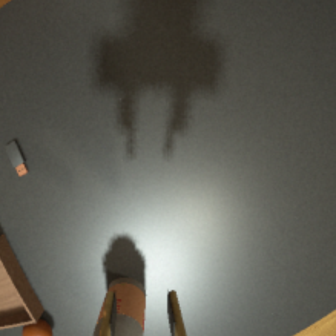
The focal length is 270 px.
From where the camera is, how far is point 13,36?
0.904 feet

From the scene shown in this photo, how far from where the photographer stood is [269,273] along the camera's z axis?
31.6 centimetres

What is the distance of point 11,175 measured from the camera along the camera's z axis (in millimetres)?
291

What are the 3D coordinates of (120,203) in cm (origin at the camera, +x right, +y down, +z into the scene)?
(-5.3, 3.9, 30.0)

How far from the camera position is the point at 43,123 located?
0.944ft

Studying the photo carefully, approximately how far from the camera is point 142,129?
0.29 metres

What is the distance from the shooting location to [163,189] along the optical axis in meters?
0.30

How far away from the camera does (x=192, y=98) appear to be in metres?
0.29

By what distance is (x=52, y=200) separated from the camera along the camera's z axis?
29.6 cm

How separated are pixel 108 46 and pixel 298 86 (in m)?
0.23

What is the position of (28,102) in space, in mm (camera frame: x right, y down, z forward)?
(-161, -80, 284)

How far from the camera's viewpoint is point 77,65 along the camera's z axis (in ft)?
0.93

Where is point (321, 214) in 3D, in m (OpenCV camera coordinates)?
(0.199, 0.055, 0.312)
